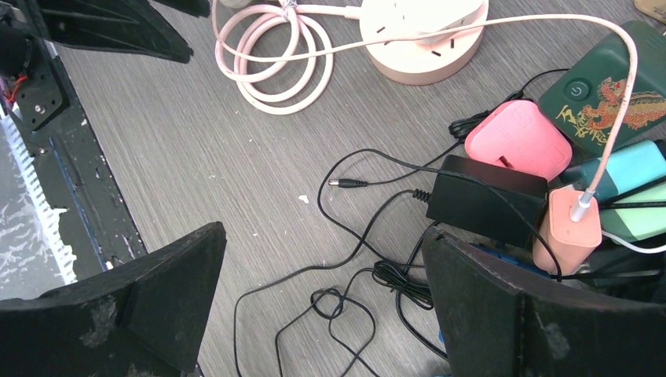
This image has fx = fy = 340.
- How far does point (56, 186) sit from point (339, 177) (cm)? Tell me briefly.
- Around 36.6 cm, point to point.
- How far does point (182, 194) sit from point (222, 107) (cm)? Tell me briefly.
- Around 10.3 cm, point to point.
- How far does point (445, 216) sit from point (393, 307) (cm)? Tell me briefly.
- Around 9.7 cm, point to point.
